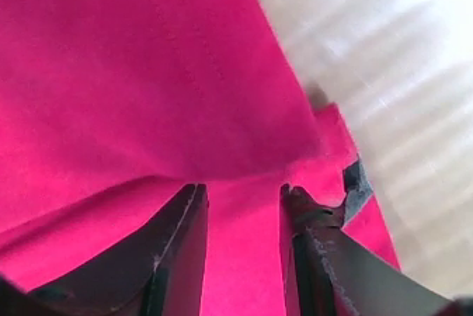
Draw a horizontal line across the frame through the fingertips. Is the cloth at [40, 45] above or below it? Above.
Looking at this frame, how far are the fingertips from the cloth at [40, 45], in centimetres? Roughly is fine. Roughly 7 cm.
